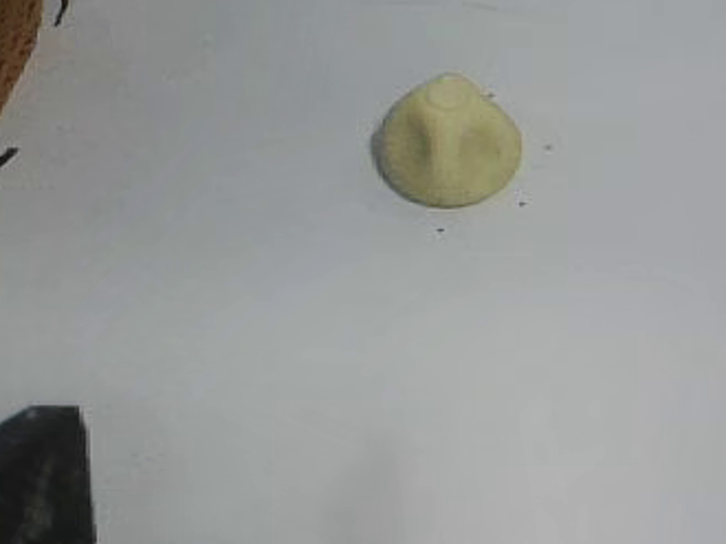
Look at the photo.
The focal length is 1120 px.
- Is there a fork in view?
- No, there isn't.
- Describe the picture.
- A pale yellow, knob-like object sits on a white surface with small dark marks around it, with part of a brown object at the top left and a dark object at the bottom left.
- Quick check: how far is the point located at column 449, row 137 from the point at column 441, row 523? In centimeters, please. Roughly is fine.
- ~15 cm
